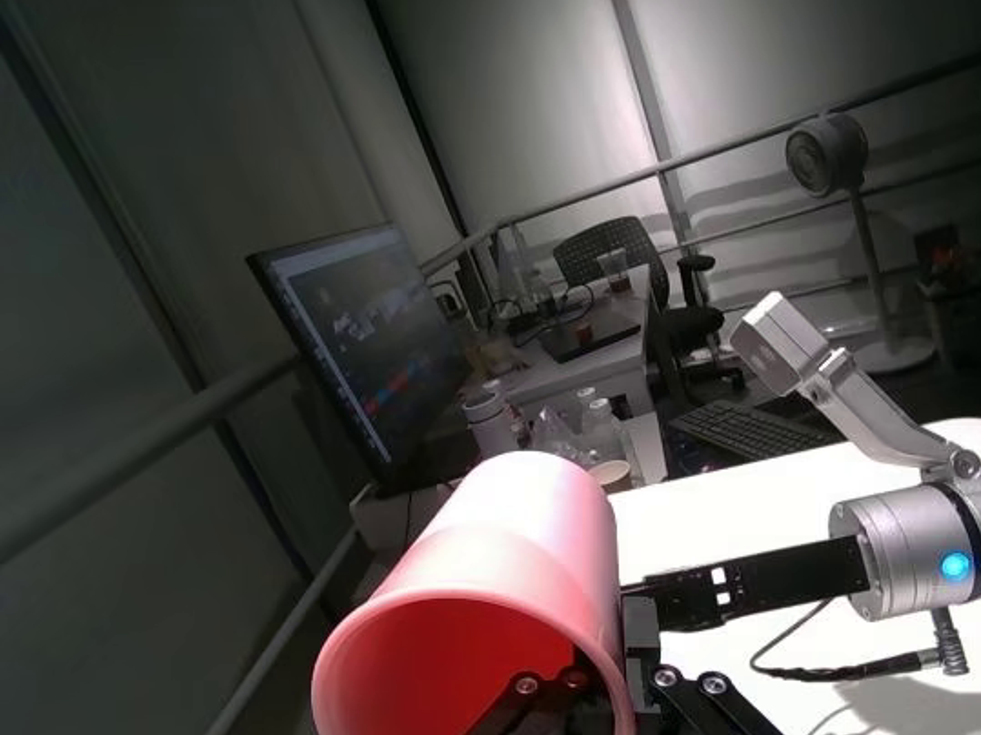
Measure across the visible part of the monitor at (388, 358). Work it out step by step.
Real size ≈ 36.6 cm
Edges: (320, 240), (430, 429)
Apparent size = √((430 - 320)² + (429 - 240)²) = 219 px
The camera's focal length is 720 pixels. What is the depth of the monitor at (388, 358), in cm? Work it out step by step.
Distance = focal length × real size / apparent size = 720 × 36.6 / 219 = 120.3 cm
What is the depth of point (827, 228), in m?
3.282
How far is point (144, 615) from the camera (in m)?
1.059
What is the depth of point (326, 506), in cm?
163.5
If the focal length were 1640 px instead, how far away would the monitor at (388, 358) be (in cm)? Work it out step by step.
Distance = focal length × real size / apparent size = 1640 × 36.6 / 219 = 274.1 cm
